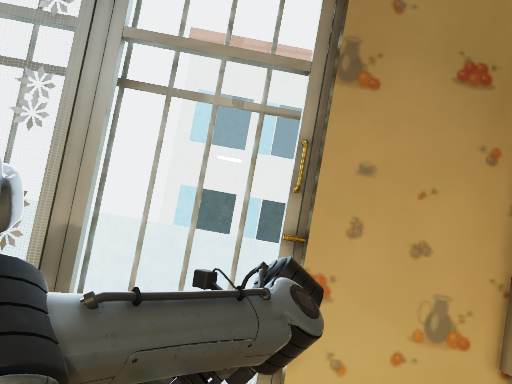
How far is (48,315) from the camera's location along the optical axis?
26.6 cm

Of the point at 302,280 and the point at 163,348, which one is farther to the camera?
the point at 302,280

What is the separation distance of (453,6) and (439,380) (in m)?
0.83

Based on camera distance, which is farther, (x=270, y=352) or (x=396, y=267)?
(x=396, y=267)

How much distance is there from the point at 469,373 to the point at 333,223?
17.15 inches

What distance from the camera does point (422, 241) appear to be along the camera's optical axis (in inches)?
38.66

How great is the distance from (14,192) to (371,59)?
77.4cm

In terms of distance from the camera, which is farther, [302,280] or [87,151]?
[87,151]

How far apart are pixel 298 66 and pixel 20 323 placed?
91.0cm

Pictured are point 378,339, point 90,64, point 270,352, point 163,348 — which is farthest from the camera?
point 90,64

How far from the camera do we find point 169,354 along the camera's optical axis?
1.064 feet

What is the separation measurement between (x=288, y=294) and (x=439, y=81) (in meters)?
0.77

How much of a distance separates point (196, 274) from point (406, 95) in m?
0.67

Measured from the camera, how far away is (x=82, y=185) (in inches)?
39.56

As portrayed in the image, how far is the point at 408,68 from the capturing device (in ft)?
3.30

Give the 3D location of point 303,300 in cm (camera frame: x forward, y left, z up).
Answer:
(44.8, -4.8, -10.9)

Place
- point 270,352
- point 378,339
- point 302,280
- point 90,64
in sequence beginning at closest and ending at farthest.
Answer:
point 270,352 → point 302,280 → point 378,339 → point 90,64

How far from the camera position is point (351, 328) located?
0.96 meters

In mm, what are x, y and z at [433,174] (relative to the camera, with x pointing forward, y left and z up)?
(993, -393, 39)

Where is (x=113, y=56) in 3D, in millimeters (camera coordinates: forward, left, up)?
(1027, 327, 310)

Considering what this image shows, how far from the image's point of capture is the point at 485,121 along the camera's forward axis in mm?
1006

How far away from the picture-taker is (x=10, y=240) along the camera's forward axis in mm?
981

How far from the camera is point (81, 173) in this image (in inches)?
39.63
